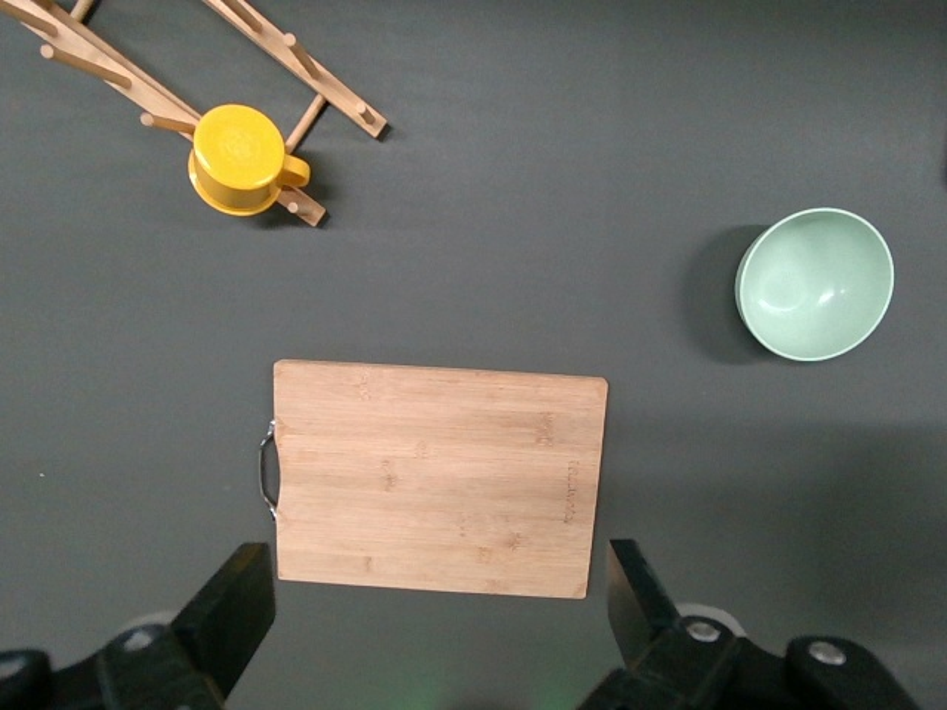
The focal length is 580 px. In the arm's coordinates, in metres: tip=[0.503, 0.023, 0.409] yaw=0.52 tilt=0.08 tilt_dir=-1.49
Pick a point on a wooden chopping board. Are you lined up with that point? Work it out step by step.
Wooden chopping board: at (440, 477)
Spot straight below the gripper: (481, 358)
Gap right in the picture ≈ -0.045 m
Gap up in the picture ≈ -0.121 m
Picture right, in the arm's axes = (cos(yaw), sin(yaw)) = (cos(0.52), sin(0.52)) = (0.868, 0.497)
Picture up, in the arm's axes = (-sin(yaw), cos(yaw)) = (-0.497, 0.868)
Move = gap right · picture right + gap up · picture up = -0.045 · (0.868, 0.497) + (-0.121) · (-0.497, 0.868) = (0.021, -0.127) m
Target = tip + move = (0.503, 0.023) + (0.021, -0.127) = (0.524, -0.104) m
Length of the move = √(0.021² + (-0.127)²) = 0.129 m
Lined up (within 0.02 m)? 0.129 ≥ 0.02, so no
